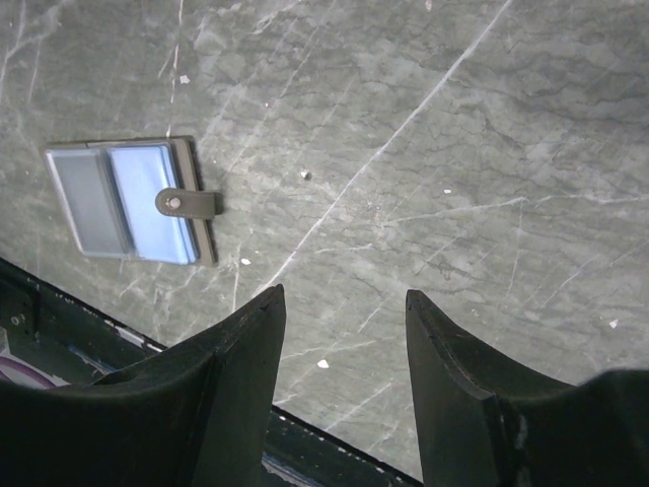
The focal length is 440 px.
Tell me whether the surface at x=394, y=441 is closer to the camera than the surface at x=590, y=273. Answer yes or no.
No.
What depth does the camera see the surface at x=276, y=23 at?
0.280 meters.
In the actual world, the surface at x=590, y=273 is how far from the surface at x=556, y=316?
0.037 meters.
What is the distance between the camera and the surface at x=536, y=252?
0.266 meters.
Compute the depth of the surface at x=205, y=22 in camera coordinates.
0.299 meters.
